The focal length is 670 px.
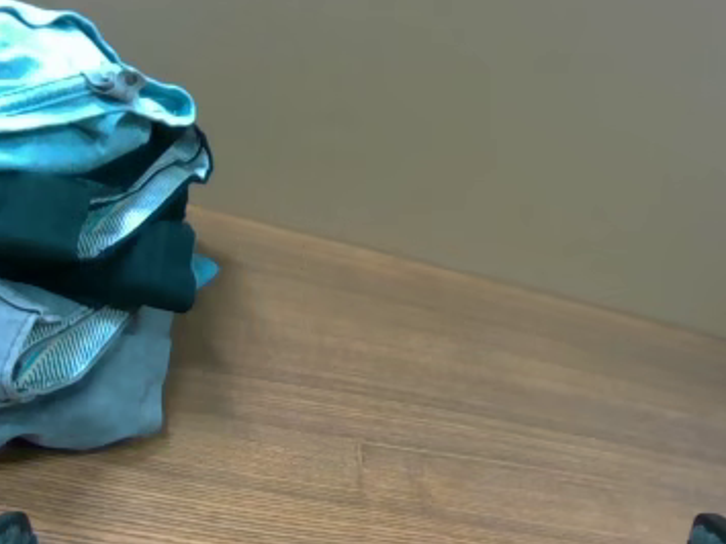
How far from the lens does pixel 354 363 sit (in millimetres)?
456

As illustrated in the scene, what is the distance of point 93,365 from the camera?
1.015 feet

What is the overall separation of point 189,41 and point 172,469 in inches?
13.91

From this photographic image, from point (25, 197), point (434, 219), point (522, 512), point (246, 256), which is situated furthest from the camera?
point (434, 219)

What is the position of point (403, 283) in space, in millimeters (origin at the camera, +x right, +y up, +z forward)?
(36, -11, 591)

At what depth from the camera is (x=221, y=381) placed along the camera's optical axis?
1.302 feet

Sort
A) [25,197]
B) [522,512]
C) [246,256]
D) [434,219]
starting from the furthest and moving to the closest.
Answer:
[434,219], [246,256], [522,512], [25,197]

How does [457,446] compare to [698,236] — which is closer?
[457,446]

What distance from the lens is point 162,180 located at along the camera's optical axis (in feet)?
1.27

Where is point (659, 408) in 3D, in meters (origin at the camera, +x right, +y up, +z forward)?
(0.241, -0.111, 0.531)

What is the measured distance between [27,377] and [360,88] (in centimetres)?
38.0

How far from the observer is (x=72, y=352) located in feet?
0.98

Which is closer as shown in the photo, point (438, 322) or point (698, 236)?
point (438, 322)

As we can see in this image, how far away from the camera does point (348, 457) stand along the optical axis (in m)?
0.37

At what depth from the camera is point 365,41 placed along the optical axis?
1.783 feet

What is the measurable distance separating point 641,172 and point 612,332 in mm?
151

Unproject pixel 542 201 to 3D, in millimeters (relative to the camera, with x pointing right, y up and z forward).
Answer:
(167, 65, 619)

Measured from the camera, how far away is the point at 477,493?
0.38 metres

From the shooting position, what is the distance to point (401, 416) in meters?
0.42

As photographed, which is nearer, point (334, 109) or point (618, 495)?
point (618, 495)

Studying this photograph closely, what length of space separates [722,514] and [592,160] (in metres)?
0.32

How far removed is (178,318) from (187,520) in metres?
0.17

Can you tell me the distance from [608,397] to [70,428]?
0.40 meters
